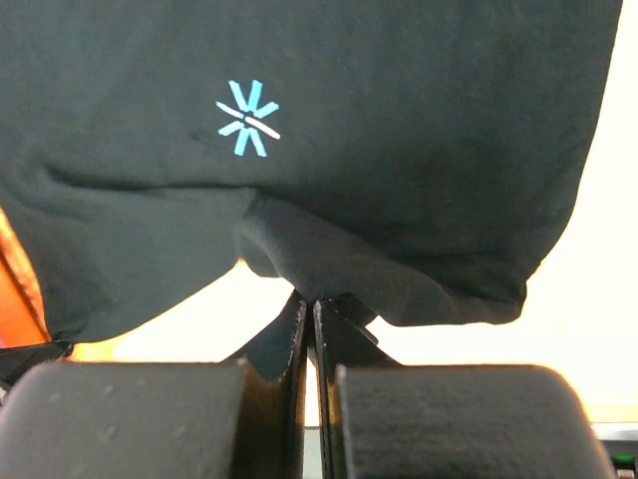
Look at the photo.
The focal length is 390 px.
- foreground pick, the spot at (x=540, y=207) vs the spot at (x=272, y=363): the spot at (x=272, y=363)
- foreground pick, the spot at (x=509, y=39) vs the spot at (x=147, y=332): the spot at (x=509, y=39)
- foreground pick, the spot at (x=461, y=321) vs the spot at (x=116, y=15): the spot at (x=461, y=321)
